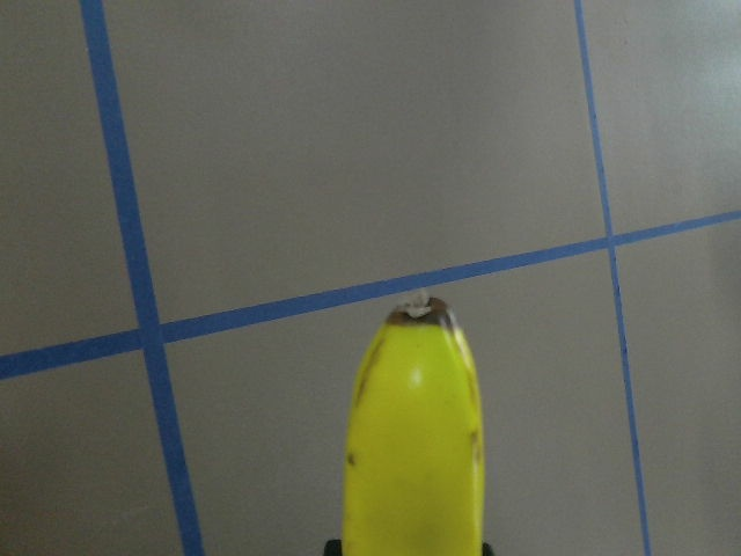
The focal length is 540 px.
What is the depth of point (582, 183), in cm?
46.8
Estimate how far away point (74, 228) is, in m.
0.247
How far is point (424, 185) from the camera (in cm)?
36.6
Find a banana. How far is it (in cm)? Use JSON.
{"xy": [415, 433], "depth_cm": 12.2}
